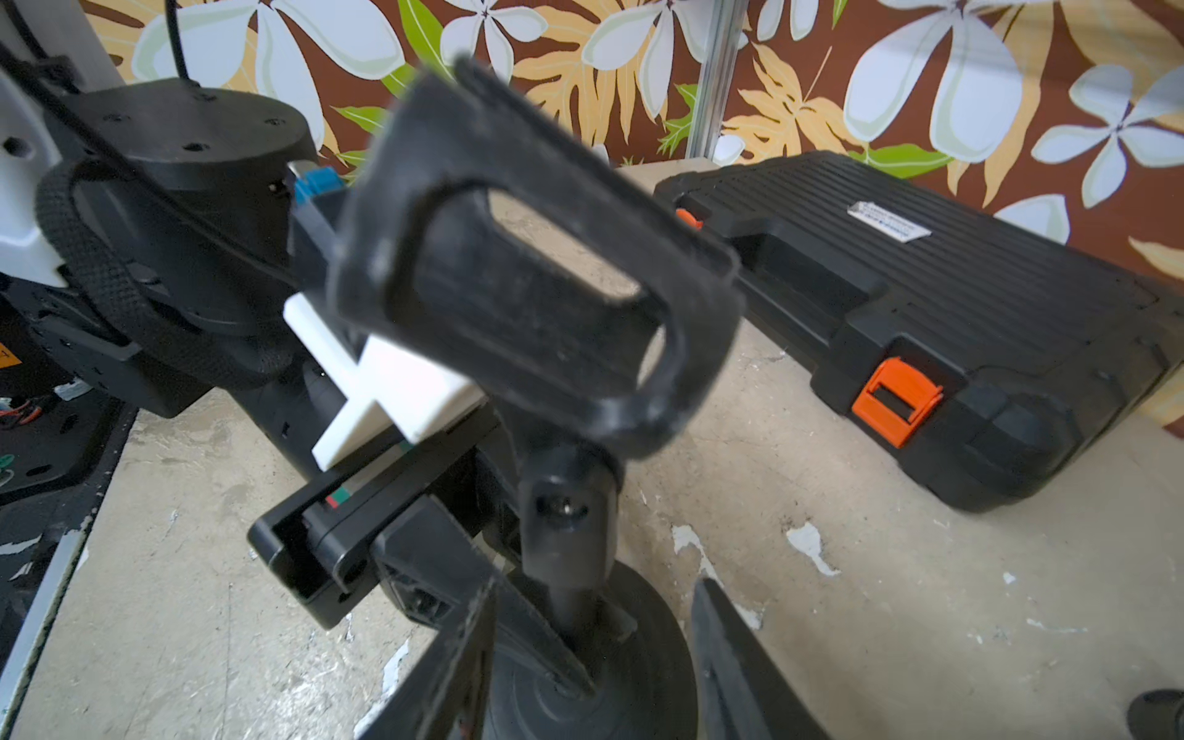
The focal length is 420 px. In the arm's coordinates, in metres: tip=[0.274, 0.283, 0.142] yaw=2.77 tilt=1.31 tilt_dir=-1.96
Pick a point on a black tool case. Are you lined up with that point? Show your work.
Black tool case: at (976, 340)
Where the gripper would land, going straight down: (592, 606)
Gap right in the image ~ 0.242 m
Gap up in the image ~ 0.169 m
Image right, in the arm's axes = (cos(yaw), sin(yaw)) = (cos(2.77), sin(2.77)) = (-0.932, 0.363)
Image up, in the arm's axes = (-sin(yaw), cos(yaw)) = (-0.363, -0.932)
Move = gap right * image right + gap up * image up = 0.242 * (-0.932, 0.363) + 0.169 * (-0.363, -0.932) = (-0.287, -0.070) m
Target = tip + move = (0.274, 0.283) + (-0.287, -0.070) = (-0.013, 0.213) m
Distance to move = sqrt((-0.287)**2 + (-0.070)**2) = 0.295 m
Lined up (within 0.02 m)? 0.295 >= 0.02, so no
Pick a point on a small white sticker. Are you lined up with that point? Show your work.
Small white sticker: at (882, 219)
Where the gripper would land, going straight down: (592, 606)
Gap right in the image ~ 0.268 m
Gap up in the image ~ 0.335 m
Image right, in the arm's axes = (cos(yaw), sin(yaw)) = (cos(2.77), sin(2.77)) = (-0.932, 0.363)
Image up, in the arm's axes = (-sin(yaw), cos(yaw)) = (-0.363, -0.932)
Move = gap right * image right + gap up * image up = 0.268 * (-0.932, 0.363) + 0.335 * (-0.363, -0.932) = (-0.371, -0.215) m
Target = tip + move = (0.274, 0.283) + (-0.371, -0.215) = (-0.097, 0.068) m
Distance to move = sqrt((-0.371)**2 + (-0.215)**2) = 0.429 m
Lined up (within 0.02 m)? 0.429 >= 0.02, so no
